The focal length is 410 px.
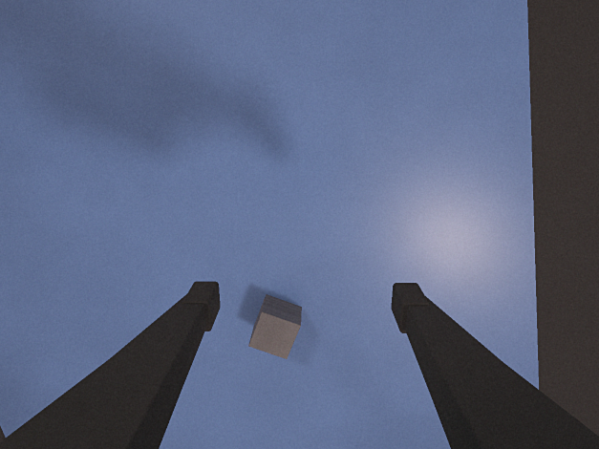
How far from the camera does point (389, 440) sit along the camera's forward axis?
308mm

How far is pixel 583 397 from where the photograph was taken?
29.4 centimetres

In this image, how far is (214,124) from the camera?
0.249m

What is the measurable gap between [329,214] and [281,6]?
0.410ft

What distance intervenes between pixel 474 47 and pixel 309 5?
3.84 inches

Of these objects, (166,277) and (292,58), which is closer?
(292,58)

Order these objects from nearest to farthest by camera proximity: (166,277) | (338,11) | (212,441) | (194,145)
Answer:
(338,11) < (194,145) < (166,277) < (212,441)

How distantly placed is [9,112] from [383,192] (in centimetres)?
23.7

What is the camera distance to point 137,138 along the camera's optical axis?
25.3 centimetres

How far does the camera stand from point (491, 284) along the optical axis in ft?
0.893

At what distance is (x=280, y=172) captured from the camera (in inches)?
10.08

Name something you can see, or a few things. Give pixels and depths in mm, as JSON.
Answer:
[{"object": "cube", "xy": [276, 327], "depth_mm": 255}]

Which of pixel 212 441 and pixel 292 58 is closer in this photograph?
pixel 292 58

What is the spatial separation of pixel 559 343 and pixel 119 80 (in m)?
0.337

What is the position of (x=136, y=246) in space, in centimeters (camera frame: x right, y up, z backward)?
(-10.9, -1.5, -27.2)

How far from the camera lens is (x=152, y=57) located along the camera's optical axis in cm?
24.0

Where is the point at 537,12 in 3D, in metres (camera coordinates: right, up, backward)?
(0.134, 0.119, -0.229)

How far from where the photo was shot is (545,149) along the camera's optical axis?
24.8cm
